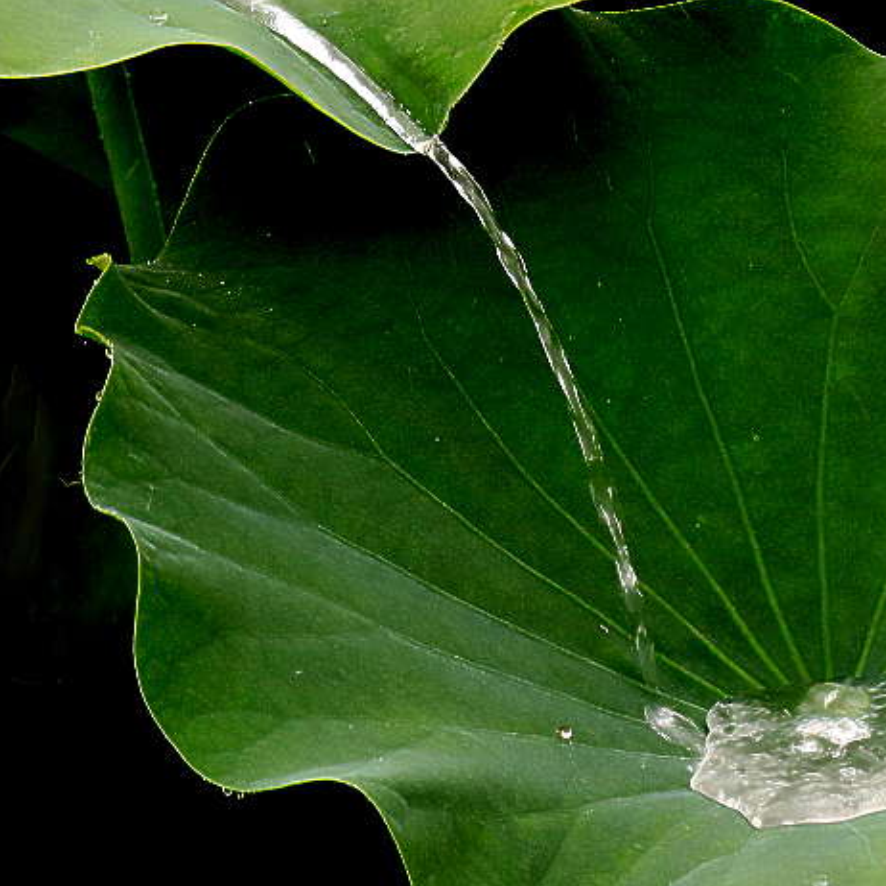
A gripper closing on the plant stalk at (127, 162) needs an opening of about 0.012 metres.
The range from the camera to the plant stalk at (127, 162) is 1.003 metres.
